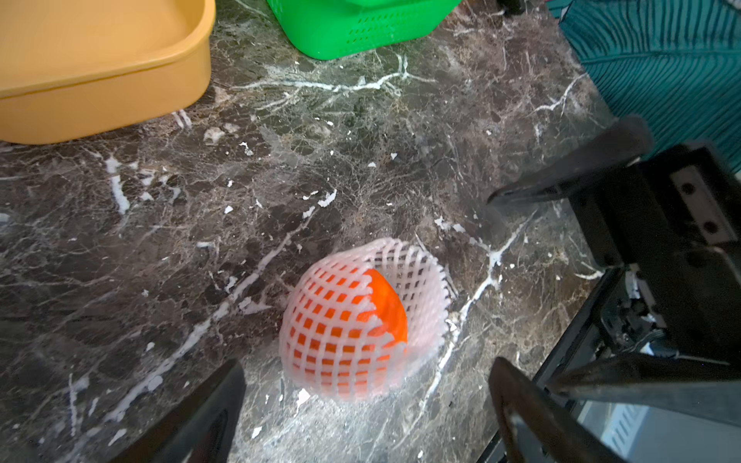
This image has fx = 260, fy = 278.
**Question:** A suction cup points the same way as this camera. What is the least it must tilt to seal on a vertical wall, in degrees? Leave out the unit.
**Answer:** 64

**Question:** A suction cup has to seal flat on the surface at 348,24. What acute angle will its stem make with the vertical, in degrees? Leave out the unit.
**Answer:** 75

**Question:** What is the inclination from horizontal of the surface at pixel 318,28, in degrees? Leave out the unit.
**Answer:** 74

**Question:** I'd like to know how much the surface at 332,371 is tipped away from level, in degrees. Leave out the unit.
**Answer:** 40

